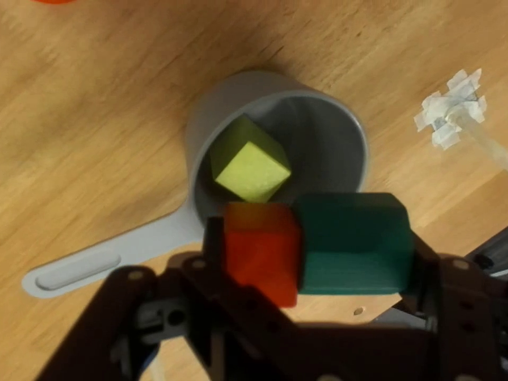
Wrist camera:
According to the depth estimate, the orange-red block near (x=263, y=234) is 14.0 cm from the camera.
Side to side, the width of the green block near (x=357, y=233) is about 3.8 cm.
